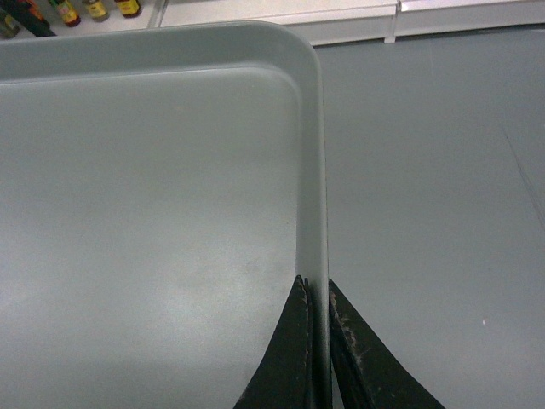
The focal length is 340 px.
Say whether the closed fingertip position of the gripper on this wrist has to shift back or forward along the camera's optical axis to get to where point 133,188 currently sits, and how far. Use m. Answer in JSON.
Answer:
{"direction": "forward", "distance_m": 0.026}

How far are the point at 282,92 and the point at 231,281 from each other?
0.267 ft

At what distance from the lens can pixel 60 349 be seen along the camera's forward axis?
0.336 ft

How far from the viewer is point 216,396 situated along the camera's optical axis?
93 millimetres

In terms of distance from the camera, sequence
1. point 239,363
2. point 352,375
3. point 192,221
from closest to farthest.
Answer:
point 352,375 < point 239,363 < point 192,221

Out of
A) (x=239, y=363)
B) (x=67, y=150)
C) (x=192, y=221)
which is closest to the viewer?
(x=239, y=363)

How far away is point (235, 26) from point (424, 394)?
0.14m

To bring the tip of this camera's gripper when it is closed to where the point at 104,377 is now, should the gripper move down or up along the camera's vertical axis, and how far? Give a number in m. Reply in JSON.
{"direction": "down", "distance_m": 0.025}

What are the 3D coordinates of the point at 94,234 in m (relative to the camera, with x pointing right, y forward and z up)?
(-0.064, 0.119, -0.009)

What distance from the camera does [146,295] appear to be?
0.11 metres

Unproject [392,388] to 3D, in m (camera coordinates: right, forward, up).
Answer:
(0.021, 0.062, -0.033)

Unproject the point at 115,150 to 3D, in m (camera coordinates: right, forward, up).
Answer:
(-0.066, 0.138, 0.024)

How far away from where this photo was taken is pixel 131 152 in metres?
0.14

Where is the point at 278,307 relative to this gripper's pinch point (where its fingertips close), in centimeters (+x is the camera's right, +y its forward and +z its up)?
(-0.9, 0.1, -0.6)

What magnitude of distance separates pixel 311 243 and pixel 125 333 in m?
0.06

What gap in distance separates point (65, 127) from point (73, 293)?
7.7cm

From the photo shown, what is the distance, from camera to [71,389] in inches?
3.83

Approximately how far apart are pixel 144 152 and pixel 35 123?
0.06m

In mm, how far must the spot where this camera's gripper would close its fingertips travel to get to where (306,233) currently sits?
16

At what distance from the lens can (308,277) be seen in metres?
0.09

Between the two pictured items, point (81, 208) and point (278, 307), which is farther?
point (81, 208)

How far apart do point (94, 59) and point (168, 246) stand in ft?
0.32

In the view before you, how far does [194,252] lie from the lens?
0.11m

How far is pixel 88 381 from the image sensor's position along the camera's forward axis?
0.10 metres

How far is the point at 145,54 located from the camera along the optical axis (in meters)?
0.15

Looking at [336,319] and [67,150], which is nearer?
[336,319]

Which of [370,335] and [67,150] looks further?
[67,150]
